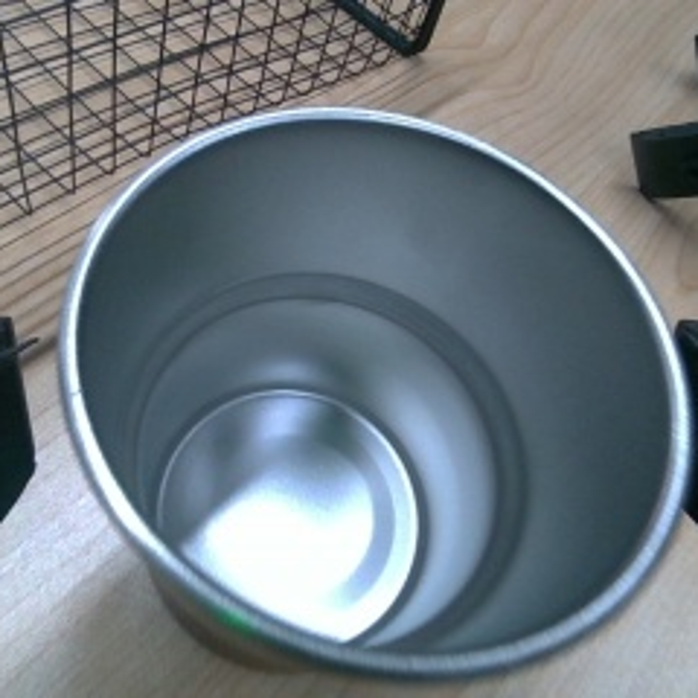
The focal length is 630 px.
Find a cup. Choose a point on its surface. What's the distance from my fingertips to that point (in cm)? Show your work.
Where the fingertips would meet: pixel (327, 322), depth ~ 10.8 cm
Cup: pixel (367, 394), depth ~ 14.3 cm
Ahead = object depth - fingertip depth = 14.3 - 10.8 = 3.5 cm
Right of the fingertips ~ 1.1 cm
Down from the fingertips ~ 1.5 cm
Straight-line distance = sqrt(ahead**2 + right**2 + down**2) = sqrt(3.5**2 + 1.1**2 + 1.5**2) = 4.0 cm
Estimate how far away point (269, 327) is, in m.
0.133
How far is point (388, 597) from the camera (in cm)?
13.1
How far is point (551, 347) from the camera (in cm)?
10.6
